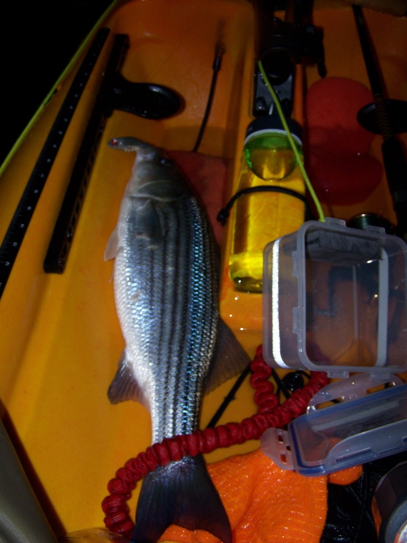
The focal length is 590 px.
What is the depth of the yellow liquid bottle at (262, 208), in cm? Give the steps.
Opposite edges: (276, 115), (247, 293)
Real span ≈ 22.3 cm
Apparent span = √((276 − 247)² + (293 − 115)²) = 180 px
Distance from the camera = focal length × real span ÷ apparent span = 590 × 22.3 ÷ 180 = 73.1 cm
